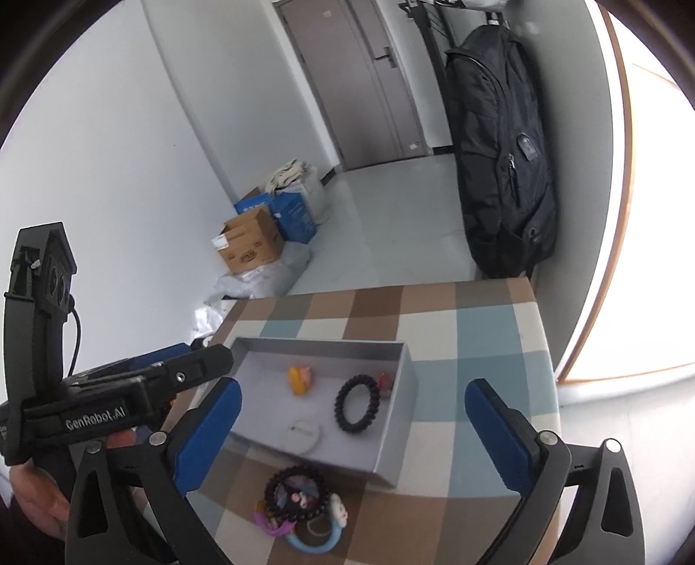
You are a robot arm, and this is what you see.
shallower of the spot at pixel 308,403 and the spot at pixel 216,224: spot at pixel 308,403
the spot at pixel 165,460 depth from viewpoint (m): 0.052
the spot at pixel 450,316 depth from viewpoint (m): 0.269
